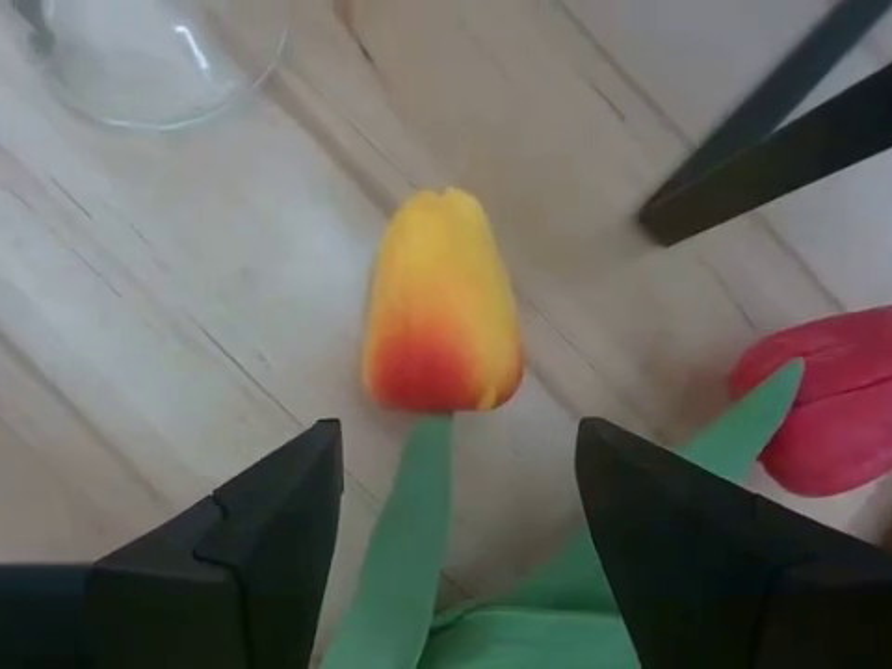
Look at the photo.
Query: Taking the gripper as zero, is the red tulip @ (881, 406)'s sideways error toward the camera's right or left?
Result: Right
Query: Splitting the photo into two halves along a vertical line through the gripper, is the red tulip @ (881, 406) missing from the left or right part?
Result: Left
